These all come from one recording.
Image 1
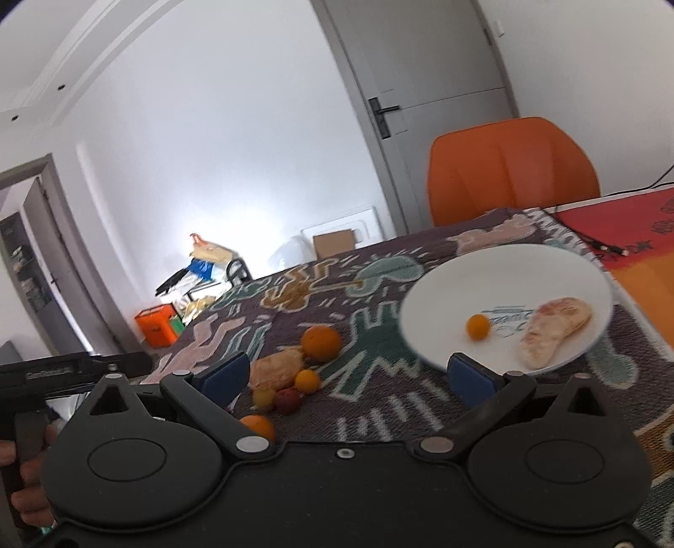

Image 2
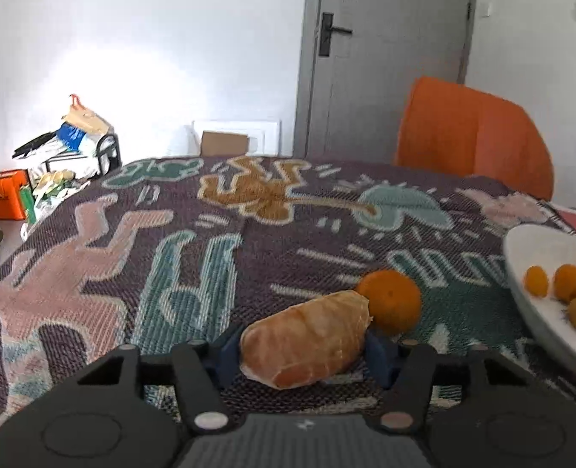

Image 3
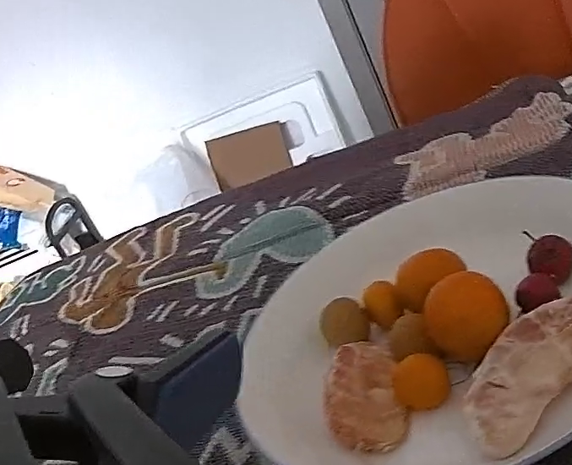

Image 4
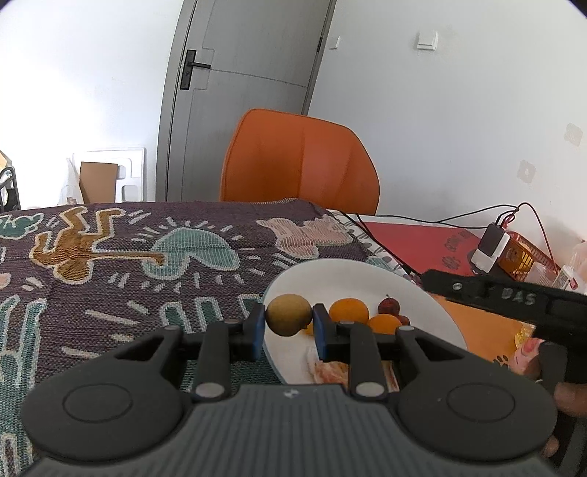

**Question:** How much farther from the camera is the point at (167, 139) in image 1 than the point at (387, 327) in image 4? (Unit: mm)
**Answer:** 1501

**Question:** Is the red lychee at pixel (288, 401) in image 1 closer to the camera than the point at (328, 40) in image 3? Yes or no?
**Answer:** yes

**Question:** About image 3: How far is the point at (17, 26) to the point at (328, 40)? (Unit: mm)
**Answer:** 1002

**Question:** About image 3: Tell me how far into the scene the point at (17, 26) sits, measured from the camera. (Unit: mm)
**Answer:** 1815

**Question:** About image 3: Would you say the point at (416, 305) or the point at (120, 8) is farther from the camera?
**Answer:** point at (120, 8)

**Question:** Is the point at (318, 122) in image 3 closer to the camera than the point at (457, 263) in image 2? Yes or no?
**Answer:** no

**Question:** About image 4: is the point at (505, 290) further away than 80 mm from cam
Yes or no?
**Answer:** yes

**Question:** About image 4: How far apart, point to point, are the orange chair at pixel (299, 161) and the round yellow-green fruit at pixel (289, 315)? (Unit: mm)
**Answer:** 677

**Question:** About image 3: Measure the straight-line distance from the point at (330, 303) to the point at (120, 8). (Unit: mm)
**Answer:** 1665

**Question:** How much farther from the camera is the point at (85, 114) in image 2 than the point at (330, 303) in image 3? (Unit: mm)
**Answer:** 1071

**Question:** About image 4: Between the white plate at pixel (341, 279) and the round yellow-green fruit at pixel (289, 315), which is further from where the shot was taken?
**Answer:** white plate

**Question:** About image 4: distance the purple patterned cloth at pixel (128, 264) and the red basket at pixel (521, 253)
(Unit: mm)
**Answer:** 760

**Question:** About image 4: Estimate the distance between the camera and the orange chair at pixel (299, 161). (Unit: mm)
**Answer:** 751

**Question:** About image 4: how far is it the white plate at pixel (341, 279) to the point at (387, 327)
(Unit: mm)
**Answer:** 85

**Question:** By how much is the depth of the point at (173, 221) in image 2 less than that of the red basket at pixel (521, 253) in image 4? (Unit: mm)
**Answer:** 192

